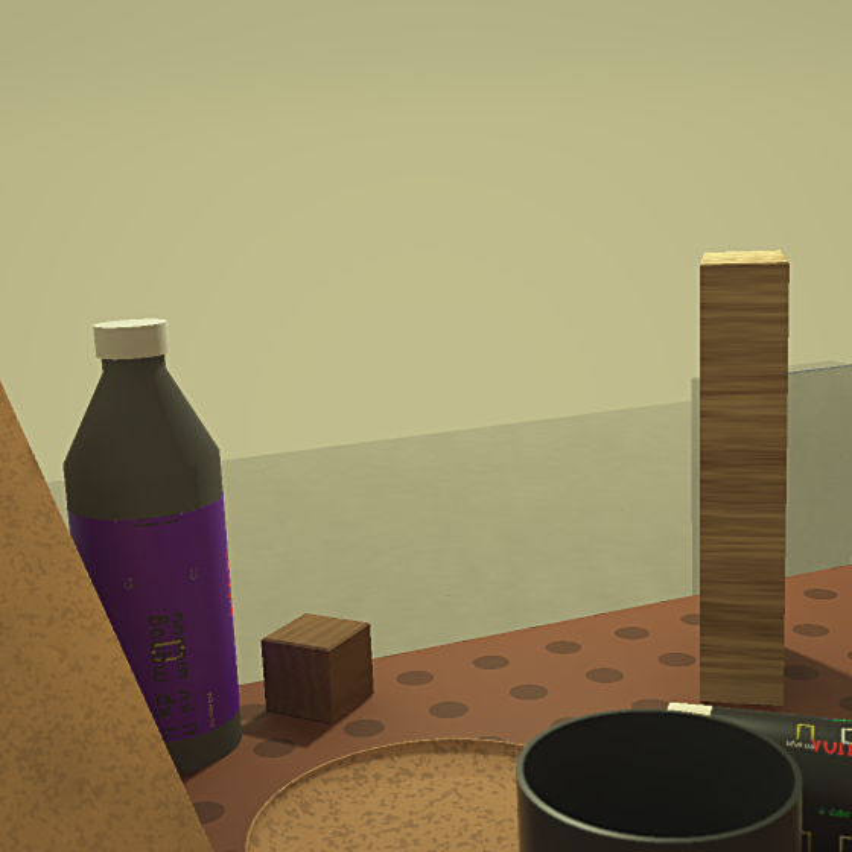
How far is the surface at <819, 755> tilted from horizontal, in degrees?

About 35°.

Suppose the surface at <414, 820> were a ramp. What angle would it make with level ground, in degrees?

About 0°.

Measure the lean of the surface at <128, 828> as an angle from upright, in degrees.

About 40°.

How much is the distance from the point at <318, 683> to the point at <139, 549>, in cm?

About 11.2 cm.

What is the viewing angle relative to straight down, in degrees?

About 79°.

